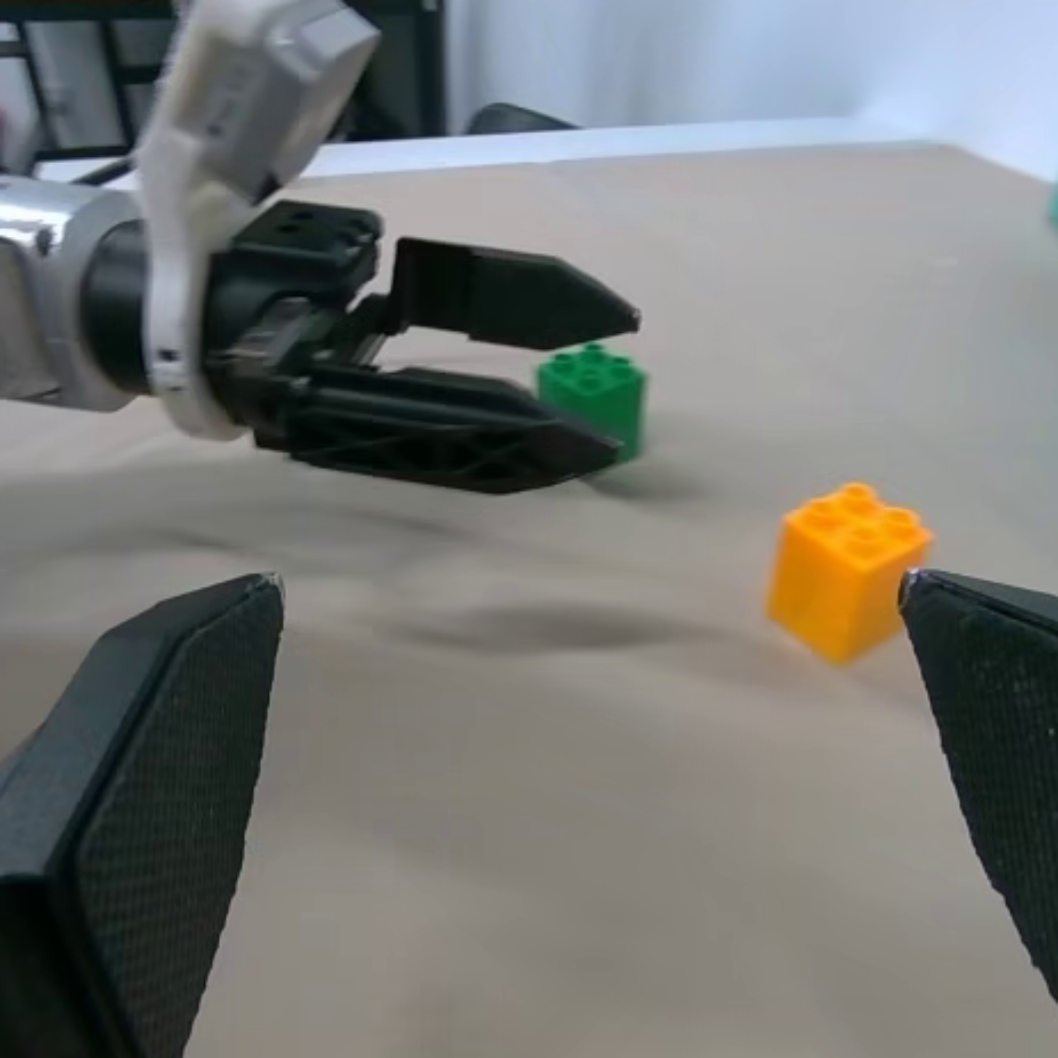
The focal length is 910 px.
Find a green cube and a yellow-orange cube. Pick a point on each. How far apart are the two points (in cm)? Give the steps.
Green cube: pixel (592, 382), depth ≈ 32.7 cm
Yellow-orange cube: pixel (846, 544), depth ≈ 24.7 cm
Difference in the image plane ≈ 8.3 cm
Depth difference = 32.7 - 24.7 = 8.0 cm
Straight-line distance = √(difference in the image plane² + depth difference²) = √(8.3² + 8.0²) = 11.5 cm
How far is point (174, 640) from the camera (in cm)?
7.5
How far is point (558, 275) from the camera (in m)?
0.275
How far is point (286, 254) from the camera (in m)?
0.234
